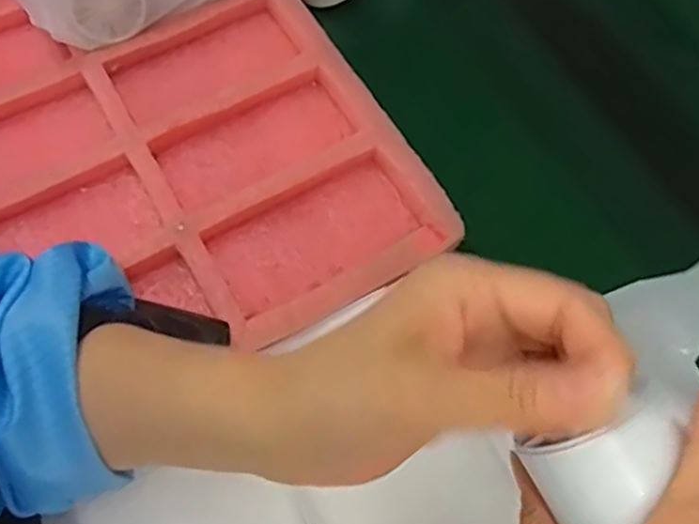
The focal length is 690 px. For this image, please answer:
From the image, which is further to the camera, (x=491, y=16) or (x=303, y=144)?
(x=491, y=16)

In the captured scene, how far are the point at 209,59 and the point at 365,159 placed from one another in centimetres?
14.6

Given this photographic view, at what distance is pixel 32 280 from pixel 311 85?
10.55 inches

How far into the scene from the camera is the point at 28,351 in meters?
0.300

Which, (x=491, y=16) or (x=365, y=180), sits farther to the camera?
(x=491, y=16)

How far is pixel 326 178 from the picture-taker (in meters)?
0.481

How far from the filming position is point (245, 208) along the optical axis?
45.8 cm

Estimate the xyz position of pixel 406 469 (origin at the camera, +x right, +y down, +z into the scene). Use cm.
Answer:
(3.0, 11.3, 37.9)

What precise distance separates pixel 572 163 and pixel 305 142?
1.279 ft

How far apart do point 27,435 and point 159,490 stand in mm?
112

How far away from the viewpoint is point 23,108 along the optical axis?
494 millimetres

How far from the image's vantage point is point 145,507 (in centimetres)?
38.4

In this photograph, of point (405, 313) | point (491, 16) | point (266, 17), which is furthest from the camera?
point (491, 16)

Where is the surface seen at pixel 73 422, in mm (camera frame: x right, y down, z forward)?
(-122, 70, 298)

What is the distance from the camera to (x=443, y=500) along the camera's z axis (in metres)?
0.370

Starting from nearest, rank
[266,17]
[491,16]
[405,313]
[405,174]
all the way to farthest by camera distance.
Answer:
[405,313] < [405,174] < [266,17] < [491,16]

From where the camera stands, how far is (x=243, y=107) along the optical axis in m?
0.500

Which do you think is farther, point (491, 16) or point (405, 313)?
point (491, 16)

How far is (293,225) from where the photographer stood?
47.6 centimetres

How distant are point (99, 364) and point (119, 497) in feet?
0.400

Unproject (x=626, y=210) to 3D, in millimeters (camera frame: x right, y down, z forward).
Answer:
(298, -56, 765)

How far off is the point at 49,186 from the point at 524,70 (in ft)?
1.655

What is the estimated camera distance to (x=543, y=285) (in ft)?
0.738
